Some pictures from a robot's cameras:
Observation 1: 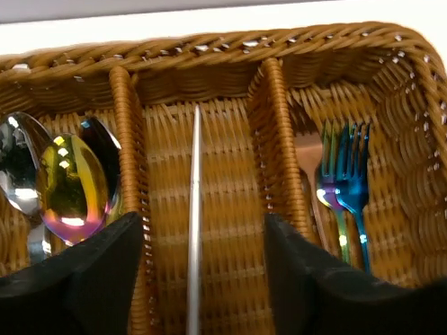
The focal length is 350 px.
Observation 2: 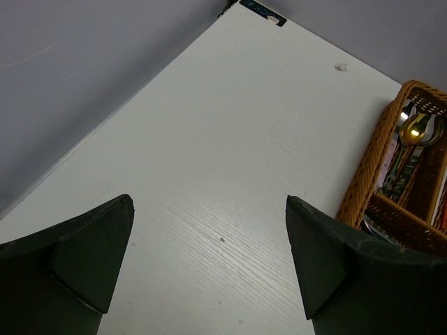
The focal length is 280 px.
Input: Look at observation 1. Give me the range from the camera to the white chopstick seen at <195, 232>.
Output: About 22.6cm
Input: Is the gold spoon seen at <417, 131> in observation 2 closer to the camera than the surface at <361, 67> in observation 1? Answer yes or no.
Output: No
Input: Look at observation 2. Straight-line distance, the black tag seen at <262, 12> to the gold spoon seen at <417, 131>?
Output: About 39.6cm
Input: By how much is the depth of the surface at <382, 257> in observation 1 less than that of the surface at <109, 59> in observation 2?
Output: 17.9cm
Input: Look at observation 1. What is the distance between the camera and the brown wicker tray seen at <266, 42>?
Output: About 20.6cm
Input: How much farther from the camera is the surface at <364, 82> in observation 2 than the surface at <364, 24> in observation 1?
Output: 34.5cm
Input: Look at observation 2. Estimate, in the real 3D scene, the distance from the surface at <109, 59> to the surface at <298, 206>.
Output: About 39.5cm
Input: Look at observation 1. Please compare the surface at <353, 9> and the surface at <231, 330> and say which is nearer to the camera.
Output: The surface at <231, 330>
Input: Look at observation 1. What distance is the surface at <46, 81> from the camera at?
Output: About 19.8cm
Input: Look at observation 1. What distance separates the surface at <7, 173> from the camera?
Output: About 20.7cm
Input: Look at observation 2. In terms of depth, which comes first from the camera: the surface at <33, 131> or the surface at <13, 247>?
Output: The surface at <13, 247>
